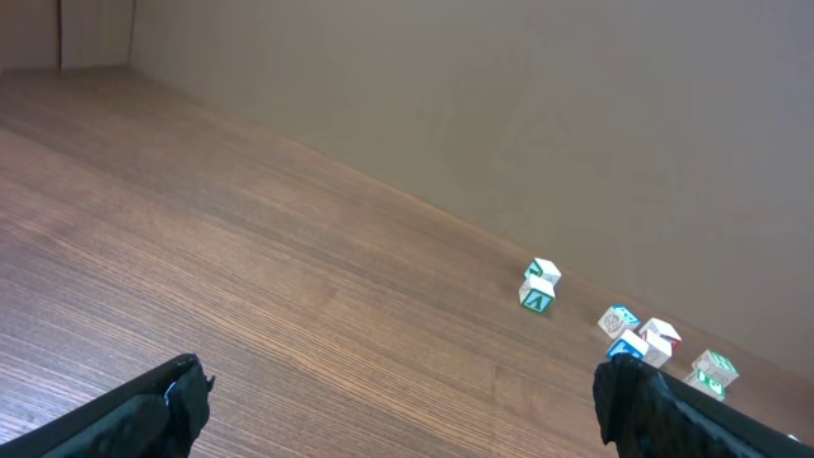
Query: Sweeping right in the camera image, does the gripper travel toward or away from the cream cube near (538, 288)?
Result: toward
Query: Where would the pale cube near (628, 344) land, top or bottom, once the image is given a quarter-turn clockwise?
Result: bottom
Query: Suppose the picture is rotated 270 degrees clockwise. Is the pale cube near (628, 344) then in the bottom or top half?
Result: top
